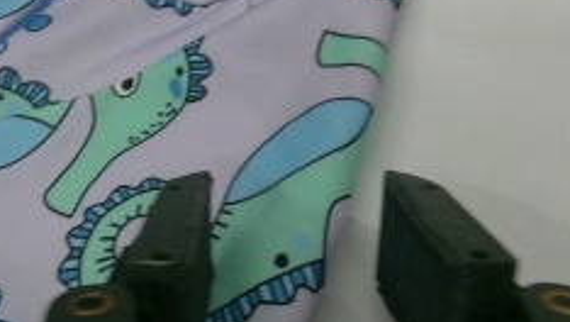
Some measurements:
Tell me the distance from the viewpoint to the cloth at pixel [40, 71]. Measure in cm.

Around 15 centimetres.

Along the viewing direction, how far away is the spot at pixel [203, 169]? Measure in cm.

12 centimetres from the camera.

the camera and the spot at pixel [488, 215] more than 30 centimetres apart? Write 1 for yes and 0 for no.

0

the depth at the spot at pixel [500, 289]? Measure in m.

0.07 metres.

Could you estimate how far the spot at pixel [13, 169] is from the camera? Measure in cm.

Estimated at 13 centimetres.

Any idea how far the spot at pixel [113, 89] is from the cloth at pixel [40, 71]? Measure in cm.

Roughly 2 centimetres.

